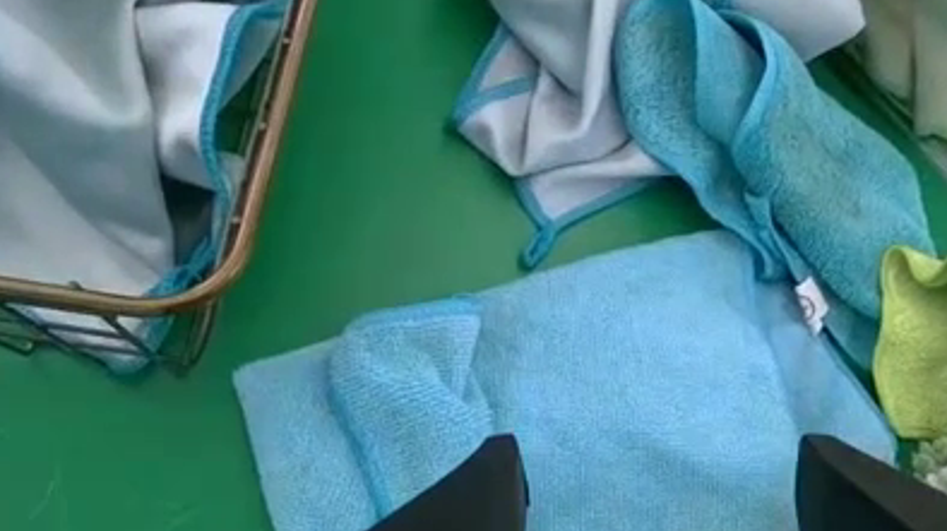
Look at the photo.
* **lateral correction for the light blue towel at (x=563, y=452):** left: 0.019 m
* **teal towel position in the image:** (x=767, y=128)
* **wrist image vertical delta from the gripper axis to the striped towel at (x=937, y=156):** striped towel not found
